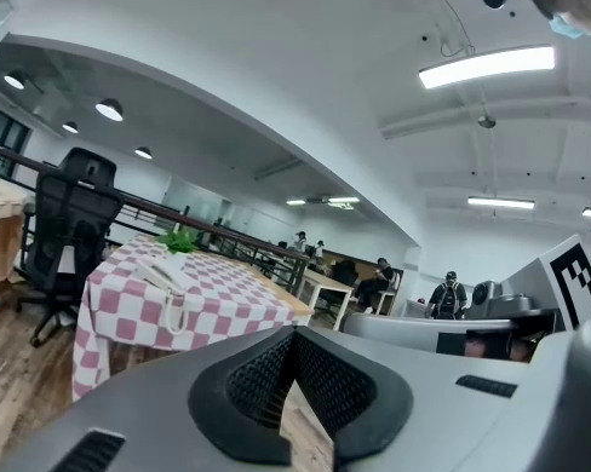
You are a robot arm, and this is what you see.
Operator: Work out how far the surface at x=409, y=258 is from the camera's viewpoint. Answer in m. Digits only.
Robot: 4.26
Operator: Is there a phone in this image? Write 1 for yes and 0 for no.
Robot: 1
